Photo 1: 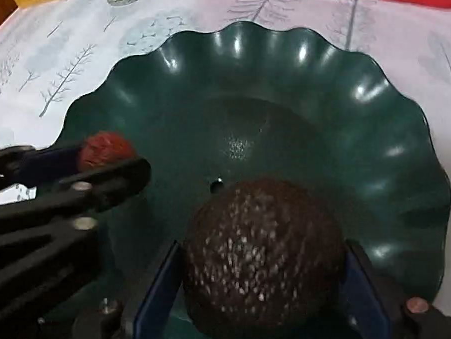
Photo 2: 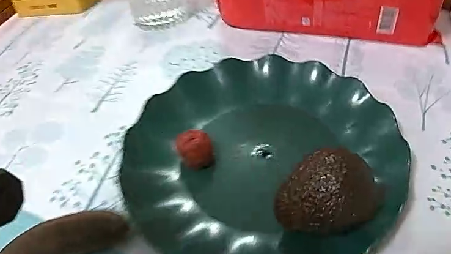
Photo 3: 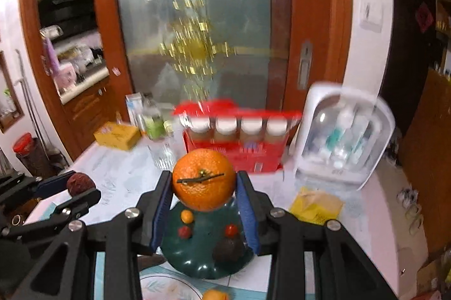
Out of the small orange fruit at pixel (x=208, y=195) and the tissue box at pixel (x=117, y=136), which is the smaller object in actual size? small orange fruit
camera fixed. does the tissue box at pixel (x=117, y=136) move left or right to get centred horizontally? right
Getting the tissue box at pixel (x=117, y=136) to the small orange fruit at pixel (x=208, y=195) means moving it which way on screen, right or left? right
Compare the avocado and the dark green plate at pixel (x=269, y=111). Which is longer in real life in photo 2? dark green plate
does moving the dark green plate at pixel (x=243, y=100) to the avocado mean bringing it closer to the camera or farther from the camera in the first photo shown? closer
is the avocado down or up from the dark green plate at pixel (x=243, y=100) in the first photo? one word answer down
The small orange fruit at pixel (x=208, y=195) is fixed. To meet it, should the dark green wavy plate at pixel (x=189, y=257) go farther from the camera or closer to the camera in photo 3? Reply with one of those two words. closer
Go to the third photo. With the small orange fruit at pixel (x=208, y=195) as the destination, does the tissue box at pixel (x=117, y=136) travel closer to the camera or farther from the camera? closer
